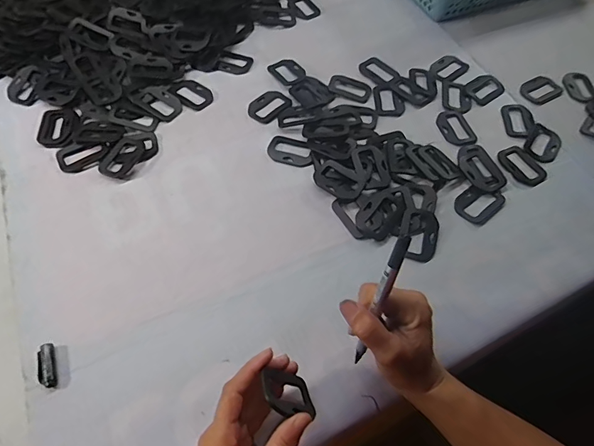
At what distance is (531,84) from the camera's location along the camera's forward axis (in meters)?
0.637

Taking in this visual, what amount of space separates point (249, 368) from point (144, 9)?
22.64 inches

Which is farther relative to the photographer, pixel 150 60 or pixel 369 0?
pixel 369 0

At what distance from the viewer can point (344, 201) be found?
497mm

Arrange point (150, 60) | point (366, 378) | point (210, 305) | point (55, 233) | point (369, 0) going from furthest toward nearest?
point (369, 0) > point (150, 60) > point (55, 233) > point (210, 305) > point (366, 378)

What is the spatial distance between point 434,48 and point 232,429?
0.638 meters

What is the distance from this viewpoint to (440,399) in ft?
1.121

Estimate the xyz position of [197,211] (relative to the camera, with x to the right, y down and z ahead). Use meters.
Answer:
(-0.116, -0.013, 0.491)

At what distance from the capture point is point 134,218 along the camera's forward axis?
1.608 feet

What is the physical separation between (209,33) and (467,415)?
58.5 cm

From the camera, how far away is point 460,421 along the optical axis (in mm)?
342

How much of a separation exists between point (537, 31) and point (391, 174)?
0.487m

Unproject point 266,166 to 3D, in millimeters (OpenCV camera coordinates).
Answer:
(-38, -71, 531)

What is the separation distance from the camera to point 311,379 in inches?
15.48

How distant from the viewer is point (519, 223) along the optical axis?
484 mm

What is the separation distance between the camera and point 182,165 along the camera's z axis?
1.740ft

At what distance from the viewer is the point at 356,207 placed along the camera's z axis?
492mm

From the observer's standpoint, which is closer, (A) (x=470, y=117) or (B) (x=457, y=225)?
(B) (x=457, y=225)

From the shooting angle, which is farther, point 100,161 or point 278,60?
point 278,60

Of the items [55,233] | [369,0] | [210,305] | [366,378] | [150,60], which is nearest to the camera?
[366,378]

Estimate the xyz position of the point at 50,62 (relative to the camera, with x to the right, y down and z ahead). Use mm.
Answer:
(-354, -231, 610)

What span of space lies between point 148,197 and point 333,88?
0.988ft

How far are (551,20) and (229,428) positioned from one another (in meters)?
0.839
